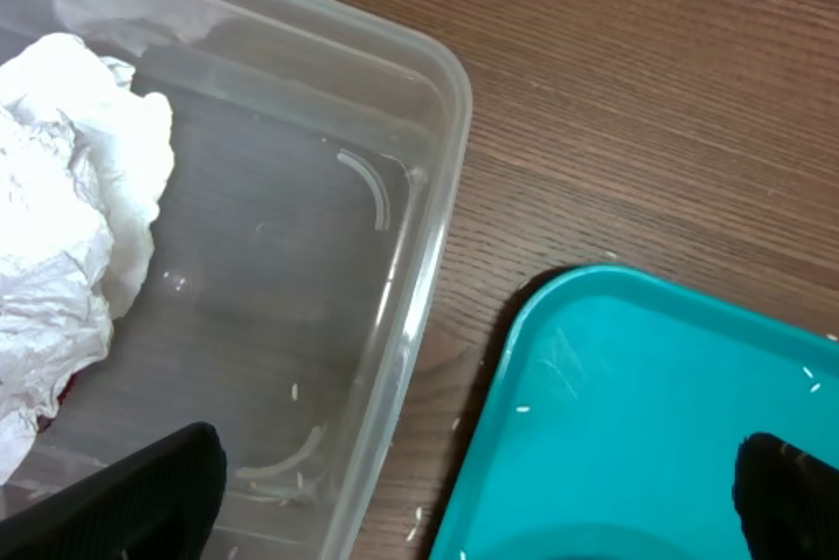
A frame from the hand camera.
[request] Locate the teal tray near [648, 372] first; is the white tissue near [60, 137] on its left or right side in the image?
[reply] Left
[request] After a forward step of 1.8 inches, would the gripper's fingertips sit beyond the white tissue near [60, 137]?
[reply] No
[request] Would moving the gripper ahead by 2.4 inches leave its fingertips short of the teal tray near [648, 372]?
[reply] Yes
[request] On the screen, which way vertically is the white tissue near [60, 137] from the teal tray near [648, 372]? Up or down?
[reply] Up
